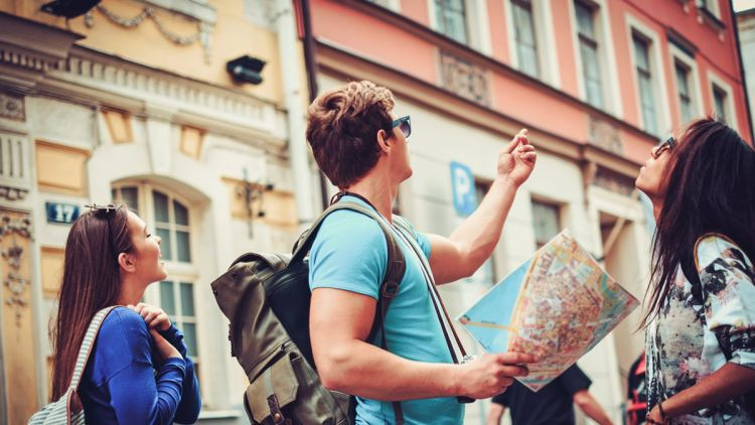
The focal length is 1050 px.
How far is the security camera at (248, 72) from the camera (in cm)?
924.2
